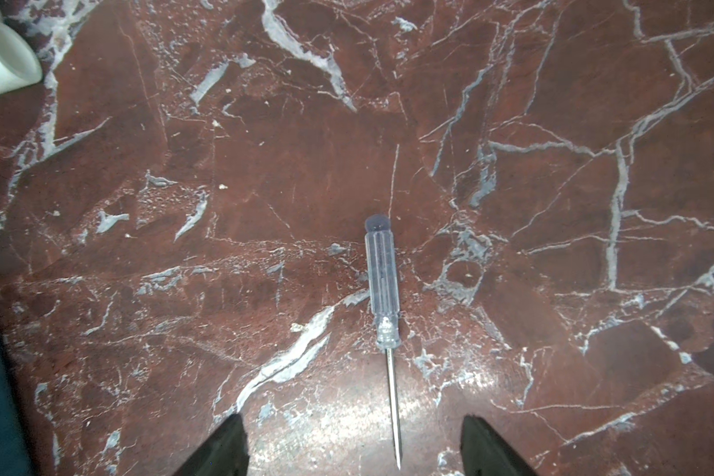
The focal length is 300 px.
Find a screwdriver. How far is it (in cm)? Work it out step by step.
Pixel: (378, 224)
Edges: (376, 214), (400, 467)
Size in the image = sqrt((400 - 376)^2 + (467 - 214)^2) = 254 px
Physical size: about 14.9 cm
Distance from the camera = focal length * physical size / size in the image = 300 * 14.9 / 254 = 17.6 cm
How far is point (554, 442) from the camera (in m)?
0.18
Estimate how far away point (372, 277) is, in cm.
18.3
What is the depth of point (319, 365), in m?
0.20
